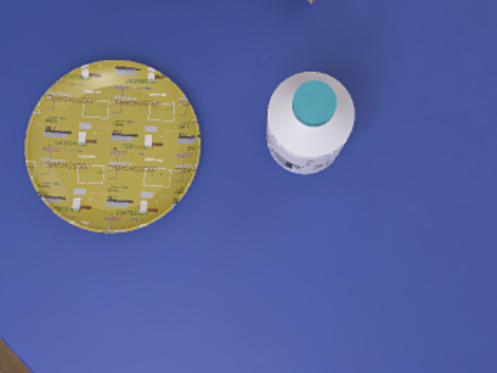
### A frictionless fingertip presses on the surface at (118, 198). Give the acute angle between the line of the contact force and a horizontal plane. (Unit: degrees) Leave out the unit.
90

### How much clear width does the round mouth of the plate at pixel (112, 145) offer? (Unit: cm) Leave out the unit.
14

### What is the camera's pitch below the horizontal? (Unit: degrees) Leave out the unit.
83

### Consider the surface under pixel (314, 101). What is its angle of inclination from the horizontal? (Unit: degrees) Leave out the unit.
0

